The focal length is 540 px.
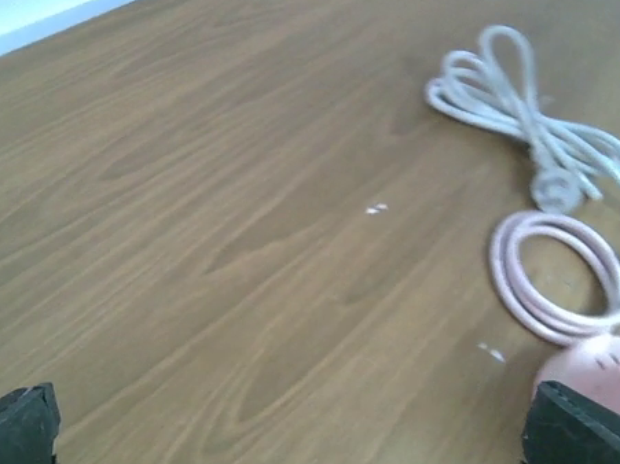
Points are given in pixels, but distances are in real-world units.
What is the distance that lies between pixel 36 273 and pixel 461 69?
0.351 meters

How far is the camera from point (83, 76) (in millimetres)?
376

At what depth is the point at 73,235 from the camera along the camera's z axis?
0.310m

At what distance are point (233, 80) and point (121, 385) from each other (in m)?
0.243

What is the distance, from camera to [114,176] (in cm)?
33.9

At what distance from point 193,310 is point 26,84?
20.1cm

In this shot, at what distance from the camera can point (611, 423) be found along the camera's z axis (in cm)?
7.7

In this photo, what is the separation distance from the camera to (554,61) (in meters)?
0.550

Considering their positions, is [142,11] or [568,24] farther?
[568,24]

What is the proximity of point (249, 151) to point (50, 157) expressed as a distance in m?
0.131

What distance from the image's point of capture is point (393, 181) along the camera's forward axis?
1.320 ft

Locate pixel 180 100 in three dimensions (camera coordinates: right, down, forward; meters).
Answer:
(-0.095, -0.096, 0.388)

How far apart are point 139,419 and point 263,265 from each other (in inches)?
4.51

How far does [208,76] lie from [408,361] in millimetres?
254

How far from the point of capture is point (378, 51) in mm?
481

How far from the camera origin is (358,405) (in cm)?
30.4

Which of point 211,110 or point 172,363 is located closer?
point 172,363

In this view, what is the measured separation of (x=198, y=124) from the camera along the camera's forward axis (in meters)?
0.381

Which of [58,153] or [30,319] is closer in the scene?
[30,319]

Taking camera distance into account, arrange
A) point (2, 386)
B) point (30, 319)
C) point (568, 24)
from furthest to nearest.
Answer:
1. point (568, 24)
2. point (30, 319)
3. point (2, 386)

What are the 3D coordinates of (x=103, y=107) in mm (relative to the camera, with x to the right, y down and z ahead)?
(-143, -86, 365)

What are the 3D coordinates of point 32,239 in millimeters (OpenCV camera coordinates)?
(-160, 4, 302)

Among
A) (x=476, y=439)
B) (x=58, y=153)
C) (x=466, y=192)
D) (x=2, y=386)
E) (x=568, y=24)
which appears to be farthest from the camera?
(x=568, y=24)
